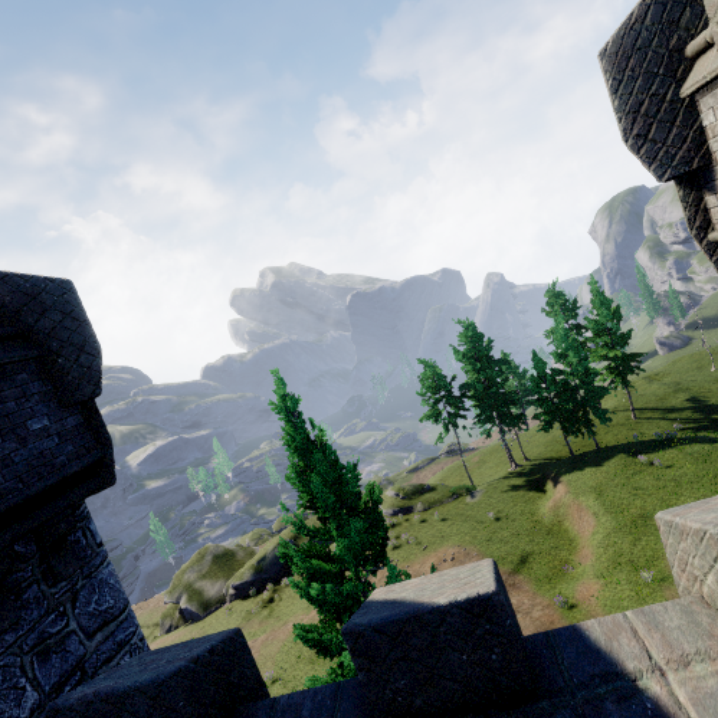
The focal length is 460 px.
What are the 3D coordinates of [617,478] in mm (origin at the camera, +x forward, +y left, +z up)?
(28886, -16238, -7441)

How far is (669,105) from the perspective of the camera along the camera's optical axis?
5252mm

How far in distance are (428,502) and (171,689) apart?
36238 mm

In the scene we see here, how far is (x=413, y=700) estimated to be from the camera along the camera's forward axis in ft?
12.8

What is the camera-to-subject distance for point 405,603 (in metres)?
4.04

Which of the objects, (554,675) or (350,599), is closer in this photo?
(554,675)

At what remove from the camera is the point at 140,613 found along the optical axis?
2287 inches

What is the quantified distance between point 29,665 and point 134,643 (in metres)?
1.75

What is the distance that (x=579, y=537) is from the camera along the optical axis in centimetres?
2734

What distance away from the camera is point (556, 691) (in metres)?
3.77

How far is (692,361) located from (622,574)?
37688 mm

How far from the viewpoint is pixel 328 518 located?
36.8 feet

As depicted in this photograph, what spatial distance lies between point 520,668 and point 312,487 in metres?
6.72

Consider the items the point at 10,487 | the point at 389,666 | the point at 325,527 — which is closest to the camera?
the point at 389,666

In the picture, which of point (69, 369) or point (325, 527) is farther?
point (325, 527)

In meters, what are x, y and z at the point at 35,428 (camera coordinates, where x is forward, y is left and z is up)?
(6.17, 4.29, -0.91)

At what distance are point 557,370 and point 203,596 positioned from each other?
38.0 metres

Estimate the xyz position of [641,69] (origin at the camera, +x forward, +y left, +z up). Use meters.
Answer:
(5.33, -3.34, 3.43)

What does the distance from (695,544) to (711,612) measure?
625mm

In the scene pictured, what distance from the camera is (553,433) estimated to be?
148ft

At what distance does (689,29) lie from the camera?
4886mm

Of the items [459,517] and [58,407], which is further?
[459,517]

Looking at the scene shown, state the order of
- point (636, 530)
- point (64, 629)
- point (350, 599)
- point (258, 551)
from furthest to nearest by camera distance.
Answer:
point (258, 551) → point (636, 530) → point (350, 599) → point (64, 629)
